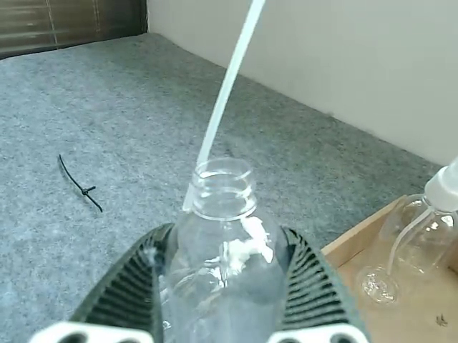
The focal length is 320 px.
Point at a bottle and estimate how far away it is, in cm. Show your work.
Pixel: (226, 251)
Edge pixels: (166, 250), (287, 250)
Span in pixels = 287 - 166 = 121 px
Physical span: about 4.1 cm
Depth = focal length * physical span / span in pixels = 320 * 4.1 / 121 = 10.8 cm
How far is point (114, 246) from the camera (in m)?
0.272
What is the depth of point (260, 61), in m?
0.542
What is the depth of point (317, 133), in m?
0.447
